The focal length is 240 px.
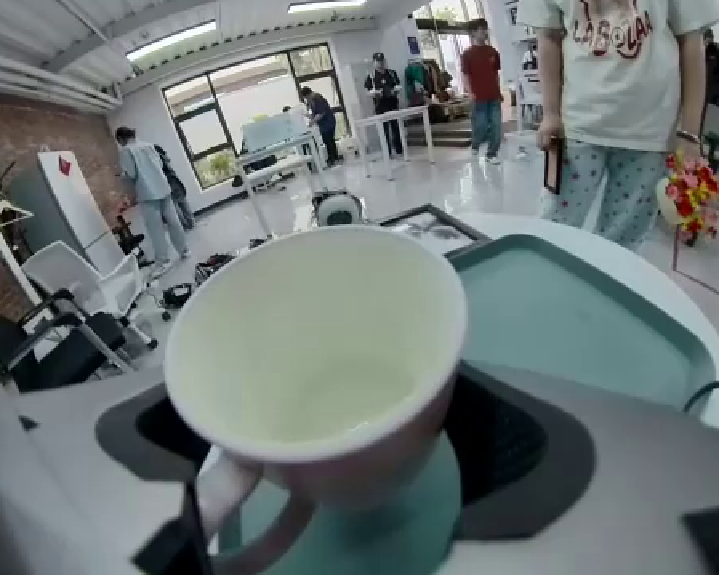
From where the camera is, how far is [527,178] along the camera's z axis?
192.5cm

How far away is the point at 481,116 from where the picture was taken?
7.040ft

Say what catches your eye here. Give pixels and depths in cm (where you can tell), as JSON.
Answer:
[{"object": "white cup", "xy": [317, 348], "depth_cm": 9.8}, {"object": "teal tray", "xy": [575, 317]}]

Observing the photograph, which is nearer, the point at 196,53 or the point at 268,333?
the point at 268,333

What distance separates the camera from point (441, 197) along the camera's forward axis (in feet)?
6.760

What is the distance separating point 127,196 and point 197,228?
1.399m

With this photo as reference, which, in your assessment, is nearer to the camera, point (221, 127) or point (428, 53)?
point (221, 127)

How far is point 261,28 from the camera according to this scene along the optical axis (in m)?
2.459

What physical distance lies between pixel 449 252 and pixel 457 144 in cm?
401.4

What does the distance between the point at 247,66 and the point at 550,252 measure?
524.7 cm

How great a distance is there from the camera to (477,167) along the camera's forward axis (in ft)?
7.949

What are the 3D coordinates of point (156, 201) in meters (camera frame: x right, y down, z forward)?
(-1.955, -0.777, 1.754)

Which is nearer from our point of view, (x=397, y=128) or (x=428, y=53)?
(x=397, y=128)

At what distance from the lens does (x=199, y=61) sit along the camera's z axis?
94.86 inches

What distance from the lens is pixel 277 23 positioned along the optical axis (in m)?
2.477

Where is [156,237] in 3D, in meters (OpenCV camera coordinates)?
(-2.031, -0.433, 1.900)

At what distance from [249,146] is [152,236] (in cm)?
136.6

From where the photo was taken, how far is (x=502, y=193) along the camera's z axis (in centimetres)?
185.6
